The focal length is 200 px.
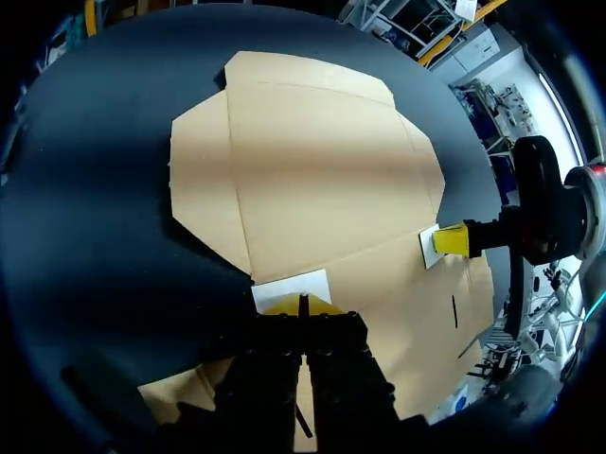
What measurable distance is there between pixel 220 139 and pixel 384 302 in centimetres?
15.5

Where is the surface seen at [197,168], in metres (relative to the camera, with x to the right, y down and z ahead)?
(-0.060, -0.030, 0.098)

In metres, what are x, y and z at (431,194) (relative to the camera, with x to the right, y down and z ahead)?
(0.131, -0.029, 0.176)

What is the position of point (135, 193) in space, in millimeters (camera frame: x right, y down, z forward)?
(-97, -17, 84)

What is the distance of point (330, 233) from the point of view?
12.2cm

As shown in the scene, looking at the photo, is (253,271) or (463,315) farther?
(463,315)

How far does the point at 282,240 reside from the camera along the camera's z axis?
0.361 feet

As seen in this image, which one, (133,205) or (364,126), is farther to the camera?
(364,126)

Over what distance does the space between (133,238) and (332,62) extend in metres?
0.250

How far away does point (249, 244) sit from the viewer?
0.335 feet

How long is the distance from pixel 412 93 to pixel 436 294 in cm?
29.4

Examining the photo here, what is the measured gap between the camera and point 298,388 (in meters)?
0.092

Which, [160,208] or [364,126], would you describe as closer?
[160,208]

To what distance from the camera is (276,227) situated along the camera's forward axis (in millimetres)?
110

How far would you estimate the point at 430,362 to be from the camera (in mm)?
136

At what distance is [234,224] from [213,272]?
0.028 metres

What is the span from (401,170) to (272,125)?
0.120m

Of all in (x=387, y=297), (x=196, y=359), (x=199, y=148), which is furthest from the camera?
(x=387, y=297)

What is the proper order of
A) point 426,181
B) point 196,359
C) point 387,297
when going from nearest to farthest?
point 196,359, point 387,297, point 426,181

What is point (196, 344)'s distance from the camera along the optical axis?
8.1 centimetres

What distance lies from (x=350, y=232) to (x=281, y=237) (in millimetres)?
47

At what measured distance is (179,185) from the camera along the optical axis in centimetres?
9.2

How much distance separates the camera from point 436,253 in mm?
162
